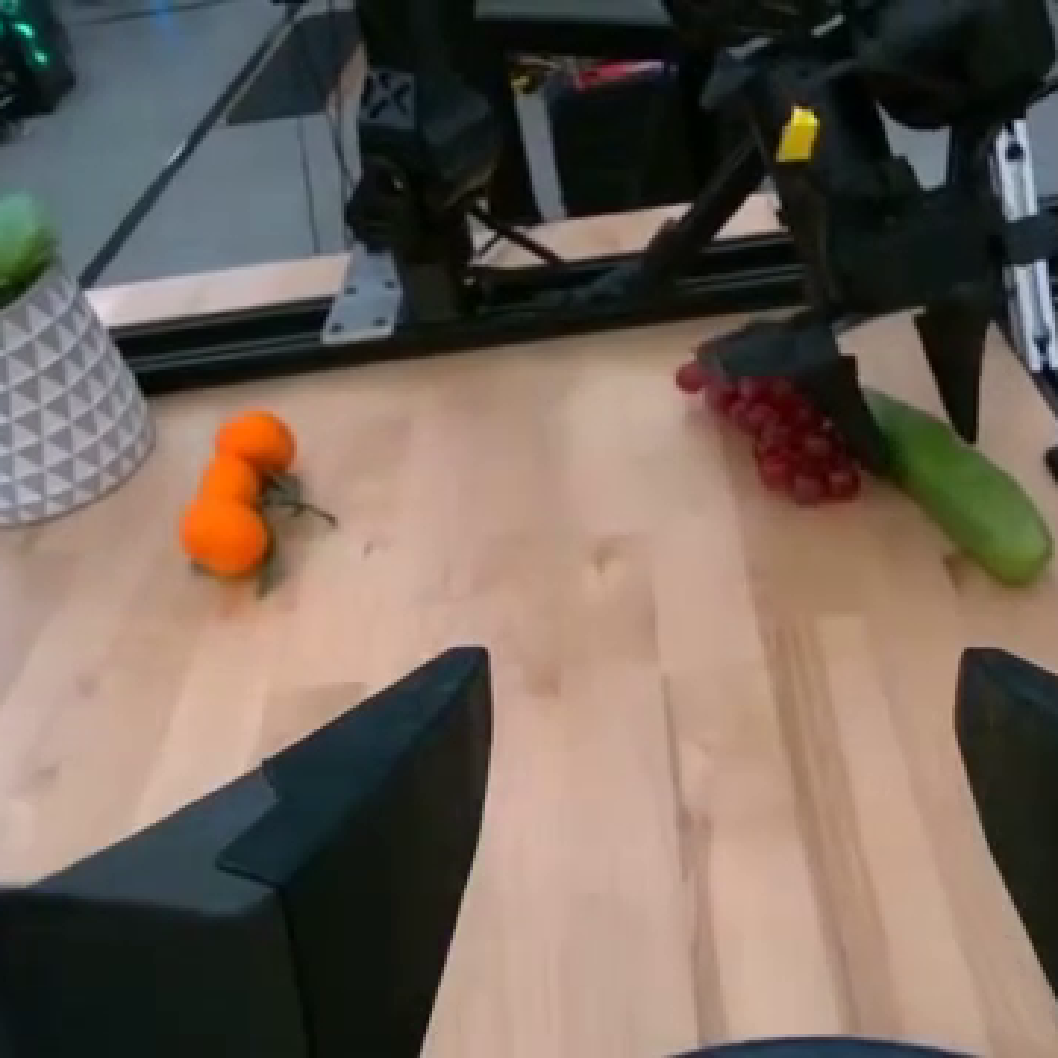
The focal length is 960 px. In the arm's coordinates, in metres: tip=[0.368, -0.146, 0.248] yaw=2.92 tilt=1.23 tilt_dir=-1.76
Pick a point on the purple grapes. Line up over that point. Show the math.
Purple grapes: at (789, 436)
Where the gripper would land: below the image
Gap right in the image ≈ 0.052 m
Gap up in the image ≈ 0.350 m
Image right, in the arm's axes = (cos(yaw), sin(yaw)) = (cos(2.92), sin(2.92)) = (-0.976, 0.220)
Image up, in the arm's axes = (-sin(yaw), cos(yaw)) = (-0.220, -0.976)
Move = gap right · image right + gap up · image up = 0.052 · (-0.976, 0.220) + 0.350 · (-0.220, -0.976) = (-0.128, -0.330) m
Target = tip + move = (0.368, -0.146) + (-0.128, -0.330) = (0.240, -0.476) m
Length of the move = √((-0.128)² + (-0.330)²) = 0.354 m
Already lined up (within 0.02 m)? 0.354 ≥ 0.02, so no
